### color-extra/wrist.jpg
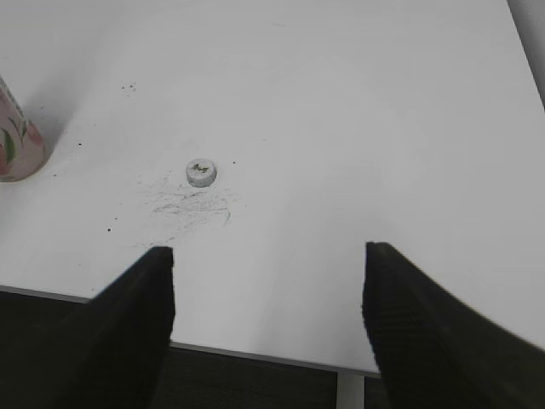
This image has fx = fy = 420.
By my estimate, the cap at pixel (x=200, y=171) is 41.9 cm from the camera.
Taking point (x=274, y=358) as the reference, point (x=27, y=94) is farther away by 16.1 cm.
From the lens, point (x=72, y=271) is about 36.7 cm away.
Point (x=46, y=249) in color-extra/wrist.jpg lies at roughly 38.0 cm from the camera.
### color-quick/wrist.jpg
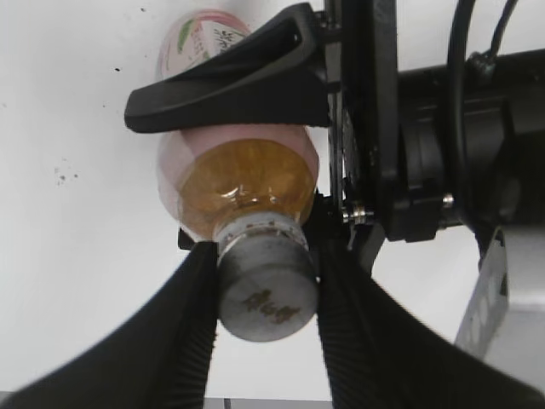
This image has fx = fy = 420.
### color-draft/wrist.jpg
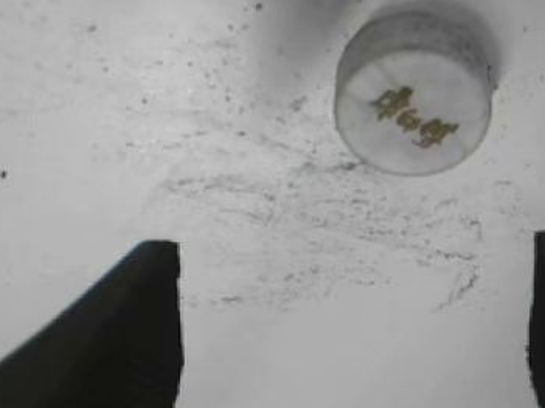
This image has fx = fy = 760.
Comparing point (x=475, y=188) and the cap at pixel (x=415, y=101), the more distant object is point (x=475, y=188).
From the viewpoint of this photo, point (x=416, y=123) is 13.3 cm away.
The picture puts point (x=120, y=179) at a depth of 17.0 cm.
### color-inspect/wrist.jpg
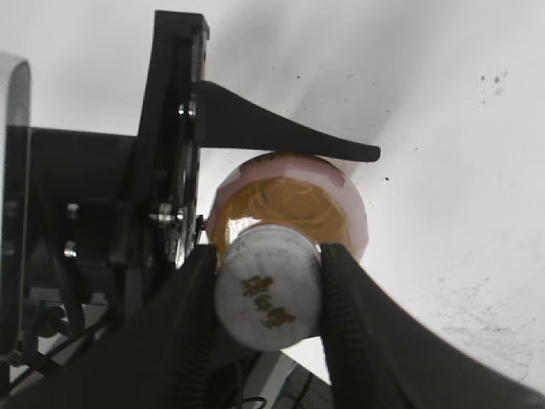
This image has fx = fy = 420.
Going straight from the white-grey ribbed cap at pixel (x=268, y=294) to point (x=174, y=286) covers 2.4 cm.
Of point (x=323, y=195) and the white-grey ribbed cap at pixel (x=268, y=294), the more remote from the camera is point (x=323, y=195).
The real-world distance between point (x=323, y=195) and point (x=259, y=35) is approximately 19.9 cm.
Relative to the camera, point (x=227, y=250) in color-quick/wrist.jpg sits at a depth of 11.1 cm.
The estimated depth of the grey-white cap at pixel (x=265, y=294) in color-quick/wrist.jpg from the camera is 10.5 cm.
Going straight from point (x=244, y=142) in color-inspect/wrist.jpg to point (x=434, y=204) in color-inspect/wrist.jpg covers 20.9 cm.
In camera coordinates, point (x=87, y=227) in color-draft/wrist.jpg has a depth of 18.2 cm.
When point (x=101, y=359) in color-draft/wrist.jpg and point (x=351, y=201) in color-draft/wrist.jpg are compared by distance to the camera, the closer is point (x=101, y=359) in color-draft/wrist.jpg.
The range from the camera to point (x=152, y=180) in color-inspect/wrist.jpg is 14.2 cm.
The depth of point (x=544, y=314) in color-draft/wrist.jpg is 11.0 cm.
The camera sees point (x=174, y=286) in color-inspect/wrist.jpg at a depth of 9.3 cm.
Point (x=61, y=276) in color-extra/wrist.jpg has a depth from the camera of 36.4 cm.
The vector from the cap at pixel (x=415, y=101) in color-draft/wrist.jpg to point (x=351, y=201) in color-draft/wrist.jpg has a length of 3.8 cm.
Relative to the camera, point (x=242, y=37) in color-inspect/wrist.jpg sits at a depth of 30.7 cm.
